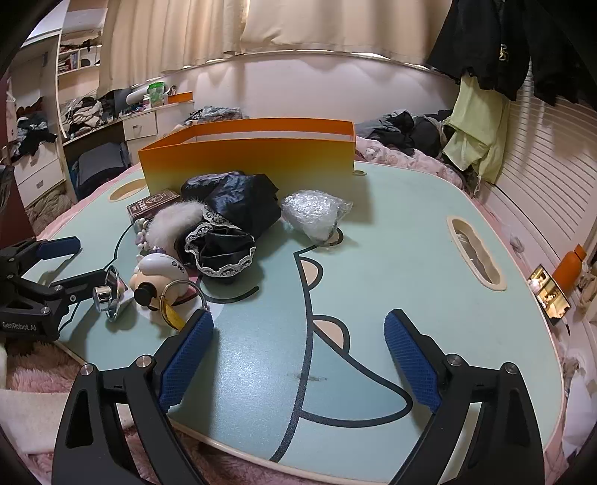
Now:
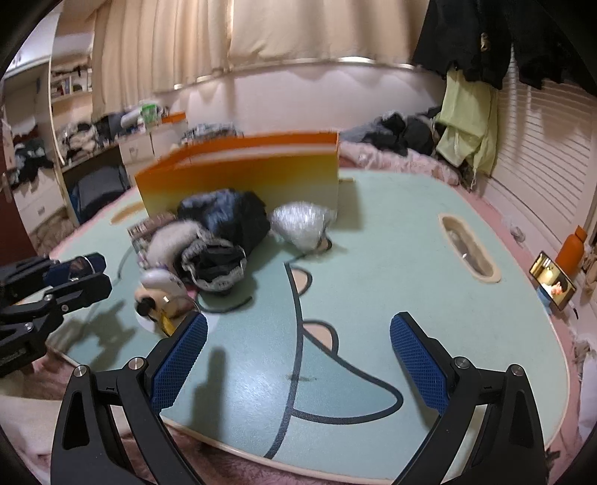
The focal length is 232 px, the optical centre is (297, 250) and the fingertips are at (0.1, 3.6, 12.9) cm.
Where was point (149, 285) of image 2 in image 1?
[149, 270]
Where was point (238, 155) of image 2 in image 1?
[249, 136]
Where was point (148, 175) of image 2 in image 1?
[152, 151]
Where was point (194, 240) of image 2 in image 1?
[200, 223]
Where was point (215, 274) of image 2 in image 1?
[221, 261]
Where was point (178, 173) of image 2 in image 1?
[184, 150]
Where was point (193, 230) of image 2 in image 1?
[198, 211]
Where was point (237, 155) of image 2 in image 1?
[248, 136]
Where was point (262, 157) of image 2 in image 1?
[275, 140]
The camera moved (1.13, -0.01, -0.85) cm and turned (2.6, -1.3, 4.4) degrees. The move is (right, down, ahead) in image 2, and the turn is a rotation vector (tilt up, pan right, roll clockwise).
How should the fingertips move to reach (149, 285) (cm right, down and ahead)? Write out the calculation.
In image 1: (149, 270)
Lens distortion: too large to triangulate
Depth by eye ≈ 12.0 cm
Right of the camera ≈ -9.1 cm
Down from the camera ≈ 2.1 cm
Offset = (right, down, depth) - fingertips = (-9.1, 2.1, 12.0) - (0.1, 3.6, 12.9) = (-9.2, -1.5, -0.9) cm
Is that point where the fingertips would close? no
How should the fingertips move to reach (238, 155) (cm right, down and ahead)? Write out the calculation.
In image 1: (249, 136)
Lens distortion: too large to triangulate
Depth by eye ≈ 30.7 cm
Right of the camera ≈ -8.6 cm
Down from the camera ≈ -13.8 cm
Offset = (right, down, depth) - fingertips = (-8.6, -13.8, 30.7) - (0.1, 3.6, 12.9) = (-8.7, -17.4, 17.8) cm
Is that point where the fingertips would close? no
